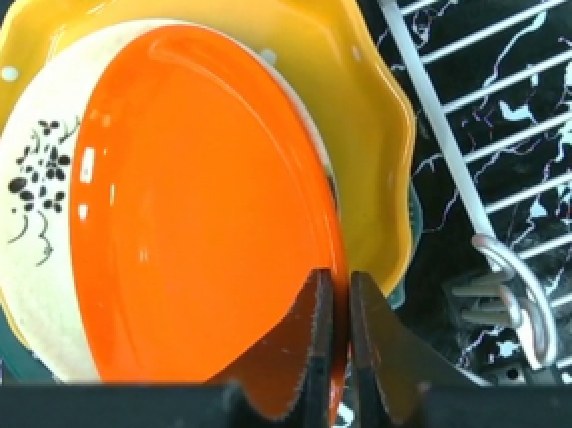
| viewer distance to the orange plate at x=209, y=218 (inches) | 7.4 |
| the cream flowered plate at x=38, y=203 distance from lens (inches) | 10.0 |
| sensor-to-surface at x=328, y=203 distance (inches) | 5.5 |
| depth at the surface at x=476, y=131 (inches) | 11.2 |
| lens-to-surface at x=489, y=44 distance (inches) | 11.2 |
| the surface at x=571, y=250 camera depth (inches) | 10.6 |
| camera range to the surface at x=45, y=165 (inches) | 10.0 |
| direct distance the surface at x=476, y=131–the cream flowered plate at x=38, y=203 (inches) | 8.0 |
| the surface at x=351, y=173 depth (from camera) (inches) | 8.5 |
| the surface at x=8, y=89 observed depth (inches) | 10.2 |
